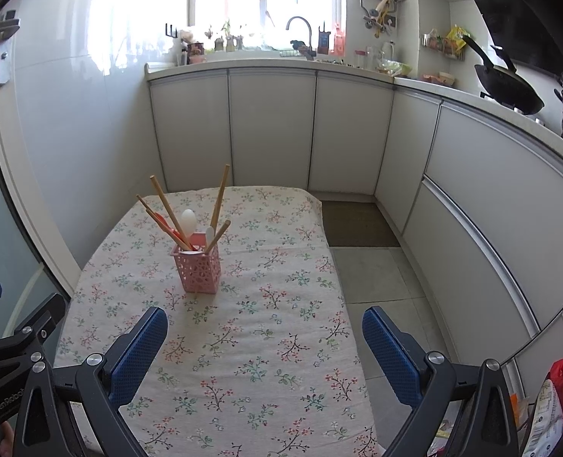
The point at <266, 57> lies at roughly 1253 mm from the camera.
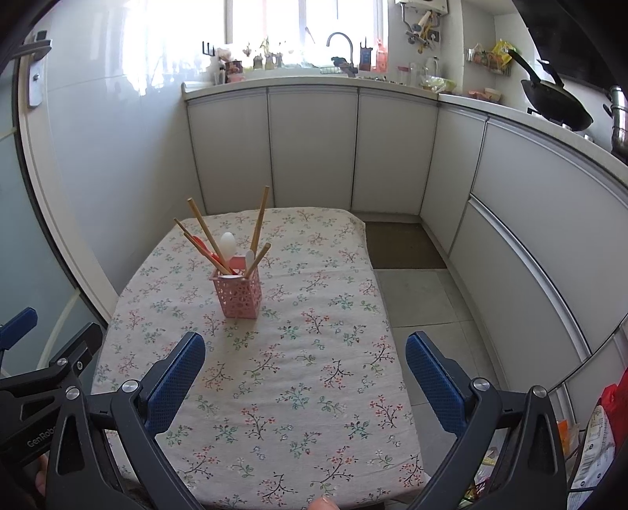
The point at <466, 107> lies at roughly 644 mm from the camera.
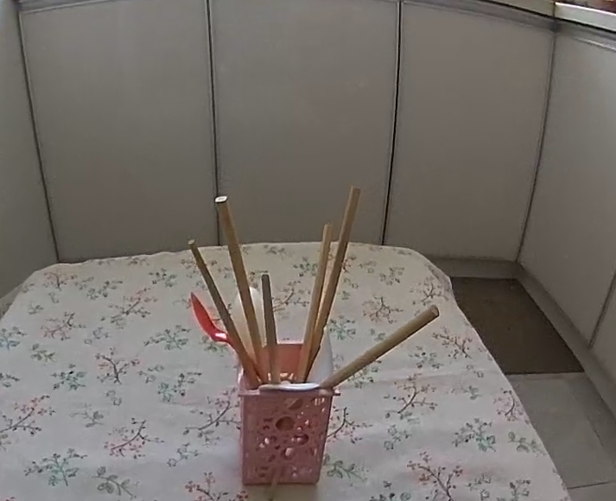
The point at <412, 43> lies at roughly 1123 mm from the camera.
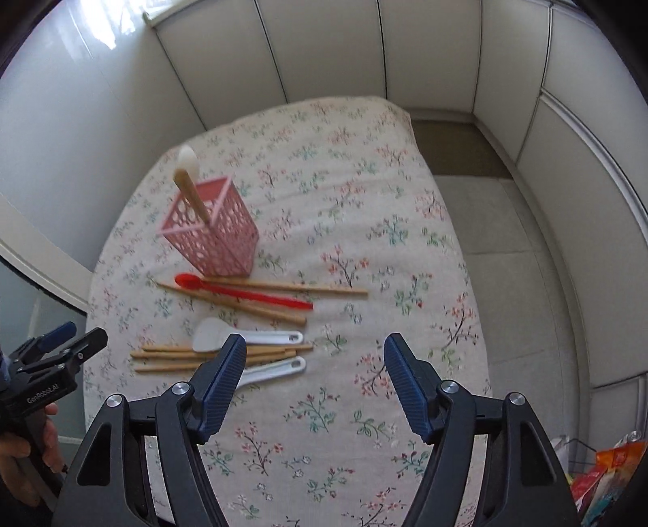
The point at <376, 118> lies at roughly 406 mm from the camera.
